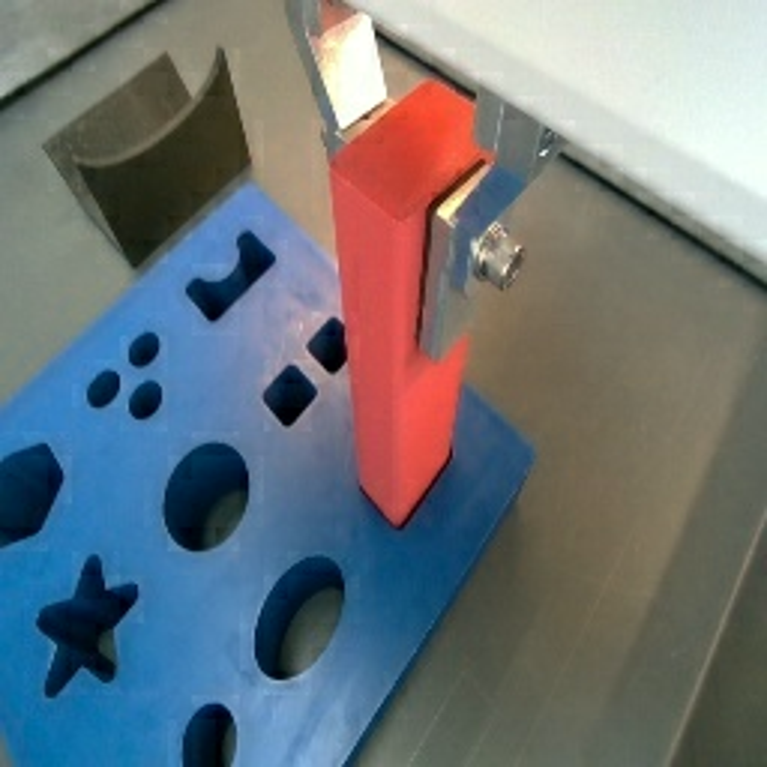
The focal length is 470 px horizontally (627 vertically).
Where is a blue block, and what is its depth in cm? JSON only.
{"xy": [220, 379], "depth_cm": 25.4}
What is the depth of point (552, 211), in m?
0.36
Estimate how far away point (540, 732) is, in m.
0.23
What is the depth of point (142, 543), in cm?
22.0
